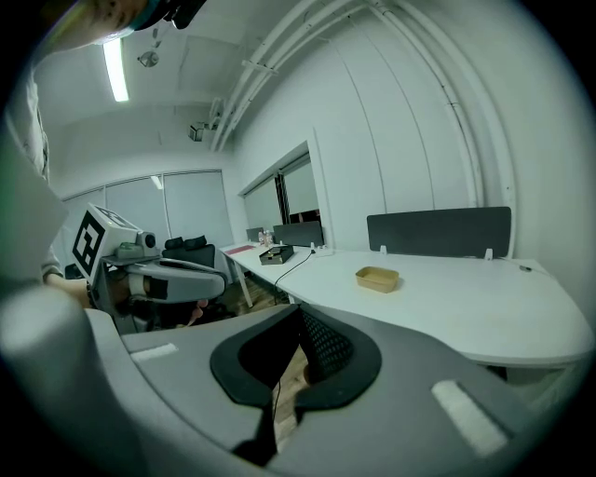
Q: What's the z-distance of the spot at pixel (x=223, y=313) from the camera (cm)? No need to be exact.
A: About 152 cm.
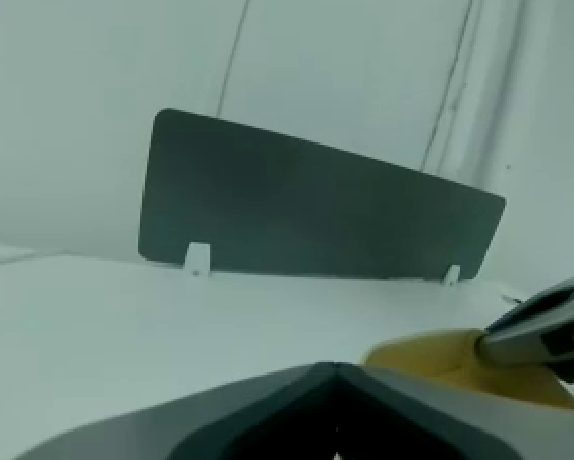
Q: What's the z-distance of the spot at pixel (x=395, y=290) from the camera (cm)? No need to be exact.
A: About 63 cm.
